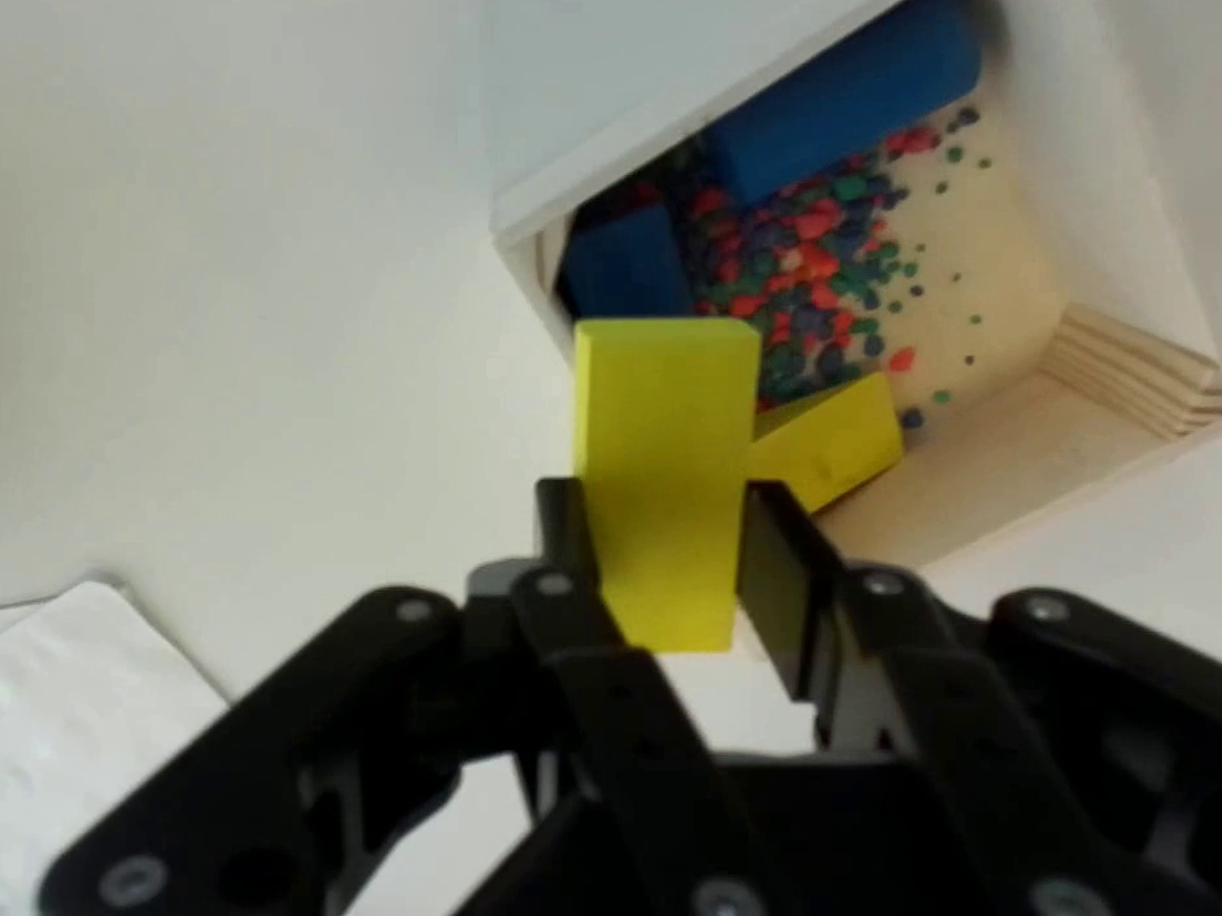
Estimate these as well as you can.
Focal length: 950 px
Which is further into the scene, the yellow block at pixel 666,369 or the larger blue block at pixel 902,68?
the larger blue block
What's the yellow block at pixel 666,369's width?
0.026 metres
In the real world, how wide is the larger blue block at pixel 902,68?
0.025 metres
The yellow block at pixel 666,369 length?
0.057 metres
